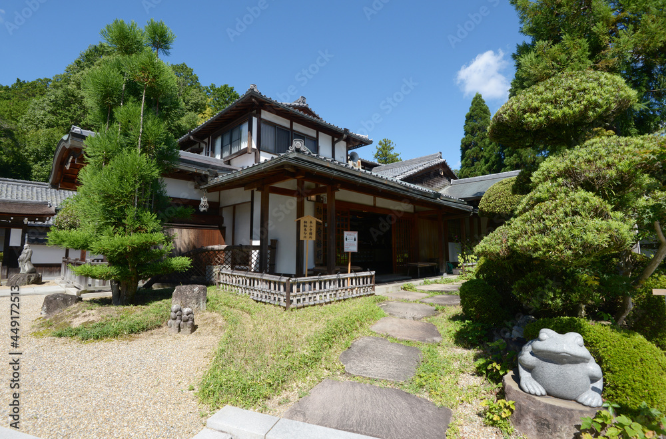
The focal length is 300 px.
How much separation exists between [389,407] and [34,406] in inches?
133

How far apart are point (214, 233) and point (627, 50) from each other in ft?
34.6

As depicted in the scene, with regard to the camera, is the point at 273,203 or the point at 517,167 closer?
the point at 273,203

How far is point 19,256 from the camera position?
455 inches

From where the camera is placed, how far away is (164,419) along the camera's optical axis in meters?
2.64

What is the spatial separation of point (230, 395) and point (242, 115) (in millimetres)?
10505

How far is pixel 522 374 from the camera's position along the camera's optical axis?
8.92 ft

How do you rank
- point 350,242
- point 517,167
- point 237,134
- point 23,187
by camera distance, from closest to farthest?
1. point 350,242
2. point 237,134
3. point 23,187
4. point 517,167

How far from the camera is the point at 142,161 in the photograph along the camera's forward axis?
584 centimetres

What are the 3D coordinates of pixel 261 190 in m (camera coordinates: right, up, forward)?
(-1.94, 0.79, 8.12)

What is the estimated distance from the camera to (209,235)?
1004 cm

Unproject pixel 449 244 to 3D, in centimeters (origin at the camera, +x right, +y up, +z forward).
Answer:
(564, -121, 1453)

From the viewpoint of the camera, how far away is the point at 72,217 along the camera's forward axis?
884 centimetres

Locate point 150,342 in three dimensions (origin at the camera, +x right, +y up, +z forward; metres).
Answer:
(-2.85, -1.92, 4.66)

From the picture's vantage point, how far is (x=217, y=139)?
12.8m

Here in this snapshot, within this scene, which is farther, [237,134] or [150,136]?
[237,134]

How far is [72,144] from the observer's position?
733 centimetres

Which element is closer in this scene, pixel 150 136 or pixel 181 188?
pixel 150 136

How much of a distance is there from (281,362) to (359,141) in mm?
12643

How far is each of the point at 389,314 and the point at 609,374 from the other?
3.78 meters

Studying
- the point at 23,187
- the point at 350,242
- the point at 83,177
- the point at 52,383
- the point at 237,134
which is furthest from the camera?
the point at 23,187

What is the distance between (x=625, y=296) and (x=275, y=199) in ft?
25.1

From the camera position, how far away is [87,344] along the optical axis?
457 centimetres
